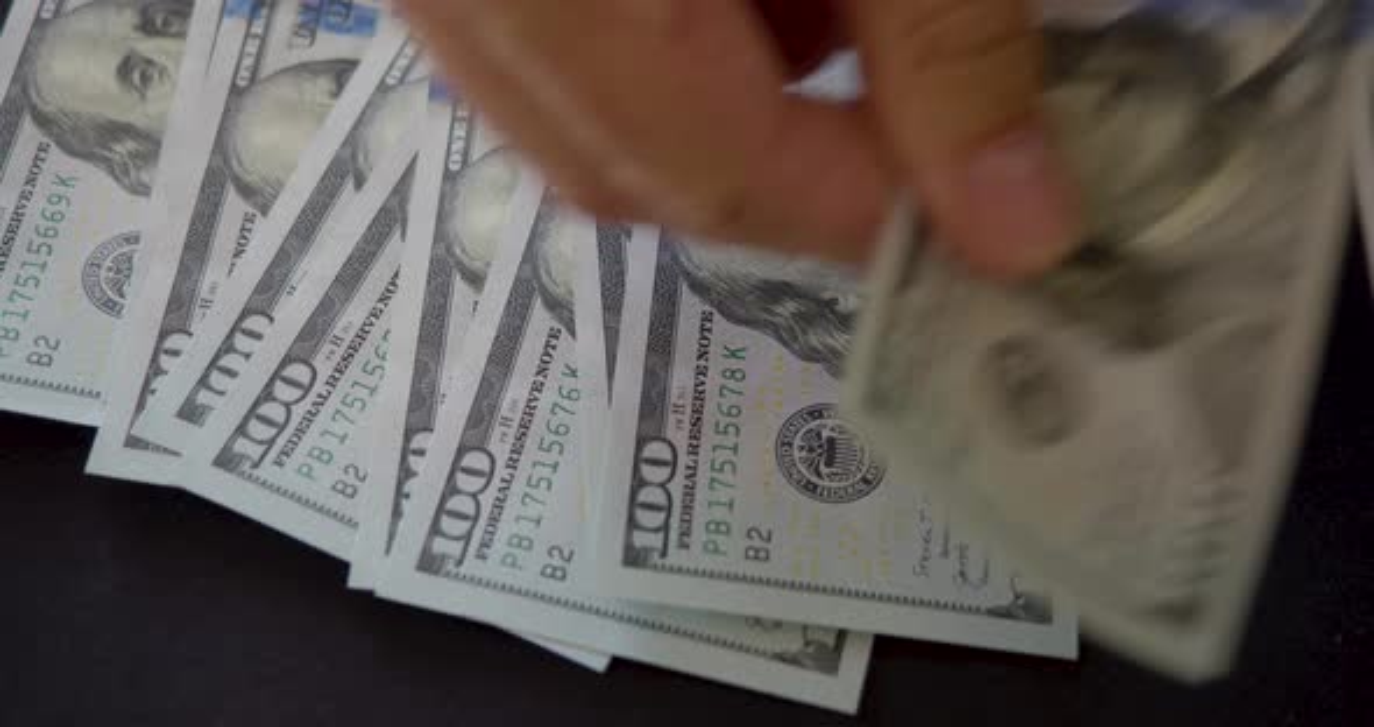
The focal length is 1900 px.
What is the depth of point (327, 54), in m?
0.291
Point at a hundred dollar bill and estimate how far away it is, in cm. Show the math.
Pixel: (429, 336)
Edge pixels: (369, 583), (443, 99)
Apparent size = sqrt((443 - 369)^2 + (583 - 99)^2) = 490 px
True size ≈ 6.8 cm
Depth = focal length * true size / apparent size = 1900 * 6.8 / 490 = 26.4 cm
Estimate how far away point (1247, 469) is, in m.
0.170
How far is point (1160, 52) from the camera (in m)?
0.198
